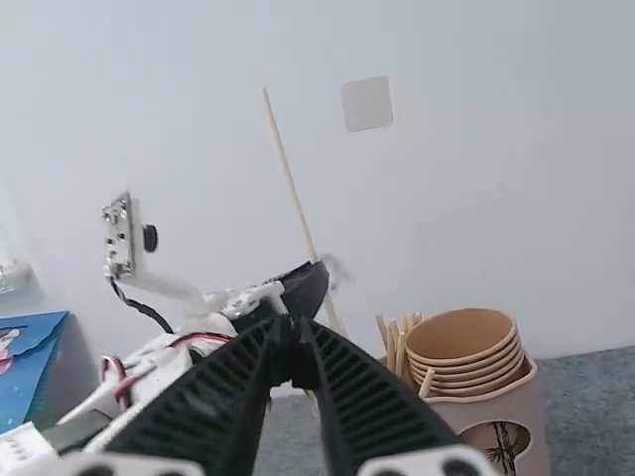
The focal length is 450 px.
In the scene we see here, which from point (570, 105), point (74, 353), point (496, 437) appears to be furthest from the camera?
point (74, 353)

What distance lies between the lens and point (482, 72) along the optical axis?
0.486m

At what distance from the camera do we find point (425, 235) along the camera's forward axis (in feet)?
1.804

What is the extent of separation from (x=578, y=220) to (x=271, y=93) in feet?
1.263

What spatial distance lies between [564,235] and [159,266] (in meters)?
0.515

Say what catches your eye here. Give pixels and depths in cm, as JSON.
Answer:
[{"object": "small square plate", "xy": [367, 104], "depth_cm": 50.9}]

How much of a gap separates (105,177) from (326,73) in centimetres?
31.5

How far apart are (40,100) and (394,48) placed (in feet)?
1.453

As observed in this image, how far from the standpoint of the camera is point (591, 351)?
54.9cm

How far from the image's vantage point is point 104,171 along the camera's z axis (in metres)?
0.580

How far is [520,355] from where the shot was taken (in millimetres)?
287

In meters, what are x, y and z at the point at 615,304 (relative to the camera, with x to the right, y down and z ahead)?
(0.344, 0.079, 0.536)

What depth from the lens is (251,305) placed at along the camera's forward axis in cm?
24.0

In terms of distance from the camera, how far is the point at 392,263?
0.566 meters

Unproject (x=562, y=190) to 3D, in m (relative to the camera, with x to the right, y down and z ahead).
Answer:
(0.268, -0.054, 0.512)

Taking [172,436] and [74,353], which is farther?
[74,353]

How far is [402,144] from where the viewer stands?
520 millimetres

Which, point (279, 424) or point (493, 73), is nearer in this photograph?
point (493, 73)
